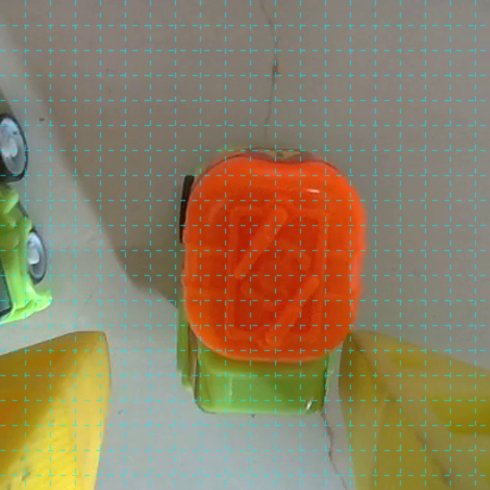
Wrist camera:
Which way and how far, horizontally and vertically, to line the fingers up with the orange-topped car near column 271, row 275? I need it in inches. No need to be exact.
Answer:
Adjust 0 in right and 1 in up.
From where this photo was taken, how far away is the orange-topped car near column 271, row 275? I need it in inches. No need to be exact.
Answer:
Close to 3 in.
